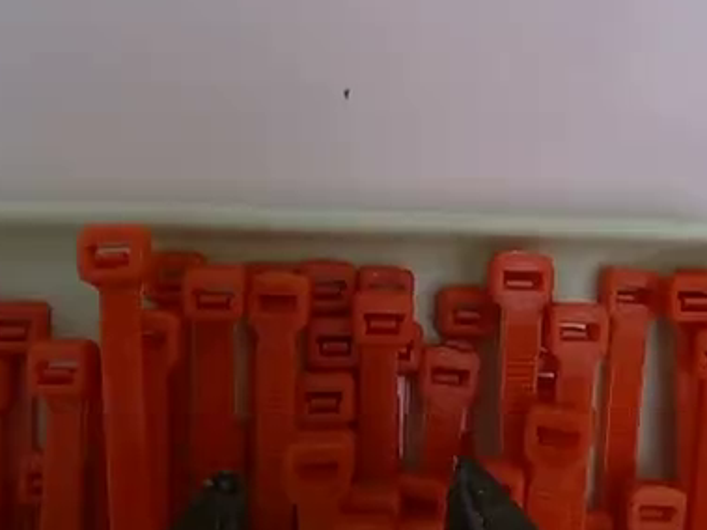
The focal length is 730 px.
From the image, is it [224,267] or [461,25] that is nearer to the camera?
[224,267]

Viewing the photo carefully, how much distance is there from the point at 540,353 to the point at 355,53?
0.061 m

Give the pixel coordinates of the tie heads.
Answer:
[349, 346]

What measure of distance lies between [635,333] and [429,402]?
0.037 m

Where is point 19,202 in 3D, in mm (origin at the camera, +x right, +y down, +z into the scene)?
(-56, -11, 122)

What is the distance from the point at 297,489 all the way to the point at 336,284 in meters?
0.032

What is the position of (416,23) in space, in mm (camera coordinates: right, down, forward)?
(12, -44, 132)

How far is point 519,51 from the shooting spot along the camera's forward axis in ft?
0.439

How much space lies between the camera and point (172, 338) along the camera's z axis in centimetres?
10.7

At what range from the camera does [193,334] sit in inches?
4.40

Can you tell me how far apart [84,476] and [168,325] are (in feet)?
0.084

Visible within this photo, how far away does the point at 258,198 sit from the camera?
0.415ft

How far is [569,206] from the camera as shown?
133mm

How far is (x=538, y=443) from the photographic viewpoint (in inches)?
4.38

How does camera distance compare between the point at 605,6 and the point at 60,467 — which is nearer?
the point at 60,467

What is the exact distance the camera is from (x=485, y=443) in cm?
12.1

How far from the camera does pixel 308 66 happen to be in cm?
12.9
